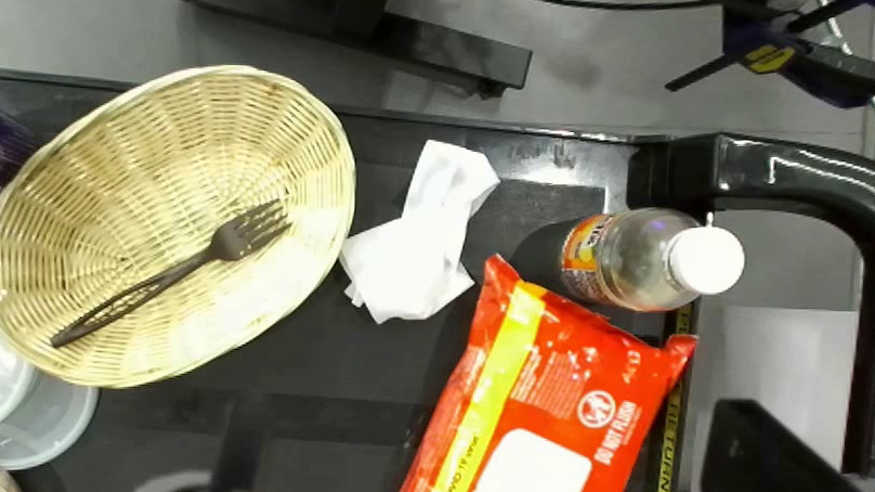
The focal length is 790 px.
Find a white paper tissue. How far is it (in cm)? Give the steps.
Position in the image: (401, 258)
Opposite edges: (369, 310), (490, 164)
Size in pixels = √((490 − 369)² + (310 − 164)²) = 190 px
Real size ≈ 12.8 cm
Depth = focal length × real size ÷ size in pixels = 790 × 12.8 ÷ 190 = 53.2 cm
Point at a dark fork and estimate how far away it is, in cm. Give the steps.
Position in the image: (246, 234)
Opposite edges: (78, 317), (284, 214)
Size in pixels = √((284 − 78)² + (317 − 214)²) = 230 px
Real size ≈ 14.8 cm
Depth = focal length × real size ÷ size in pixels = 790 × 14.8 ÷ 230 = 50.8 cm
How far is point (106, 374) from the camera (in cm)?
48.4
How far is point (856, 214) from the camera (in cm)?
46.7
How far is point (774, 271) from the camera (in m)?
0.591
